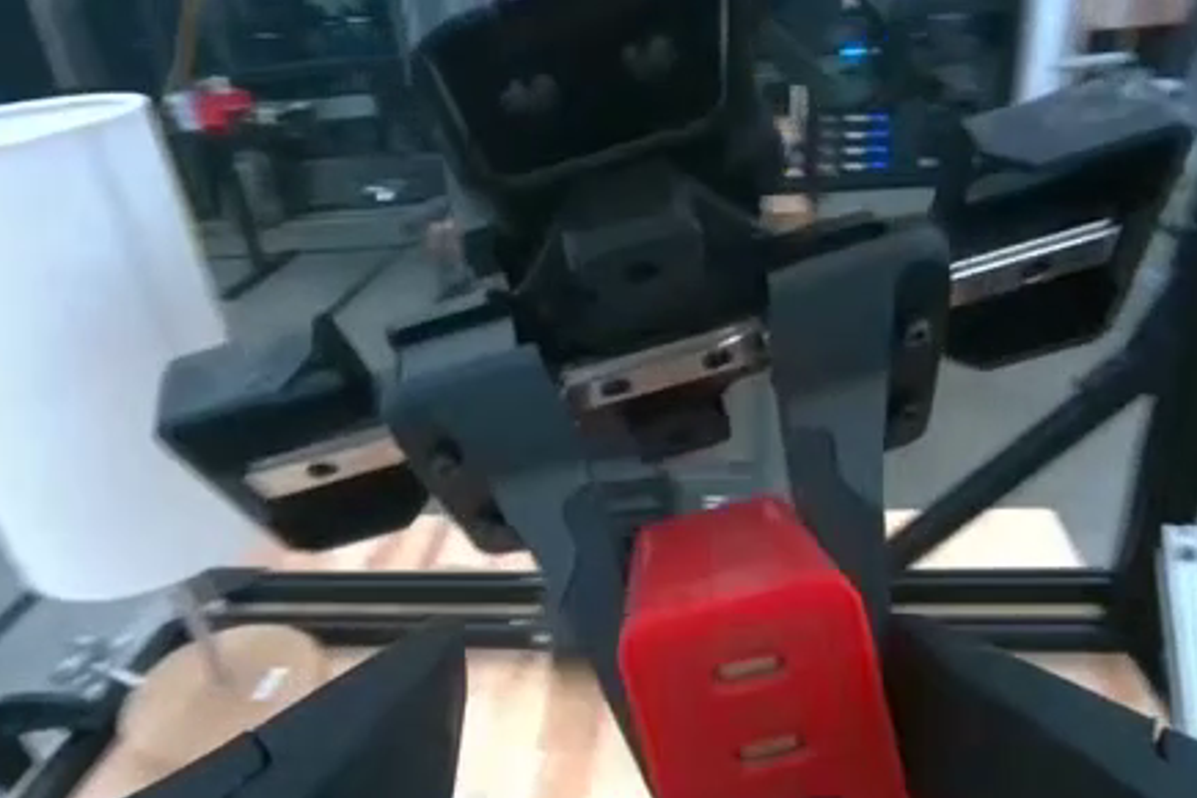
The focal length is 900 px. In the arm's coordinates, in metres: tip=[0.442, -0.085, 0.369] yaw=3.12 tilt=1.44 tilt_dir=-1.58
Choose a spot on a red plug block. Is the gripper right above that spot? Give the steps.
Red plug block: at (747, 631)
Going straight down, the gripper lands at: (684, 657)
Error right in the picture ≈ 0.007 m
Error up in the picture ≈ -0.005 m (measured parallel to the ground, though from here the point appears above the landing spot)
Picture right, in the arm's axes = (cos(yaw), sin(yaw)) = (cos(3.12), sin(3.12)) = (-1.000, 0.022)
Picture up, in the arm's axes = (-sin(yaw), cos(yaw)) = (-0.022, -1.000)
Move = error right × picture right + error up × picture up = 0.007 × (-1.000, 0.022) + (-0.005) × (-0.022, -1.000) = (-0.007, 0.005) m
New position = tip + move = (0.442, -0.085) + (-0.007, 0.005) = (0.435, -0.080) m
Length of the move = √((-0.007)² + 0.005²) = 0.009 m
Lined up (within 0.02 m)? 0.009 < 0.02, so yes
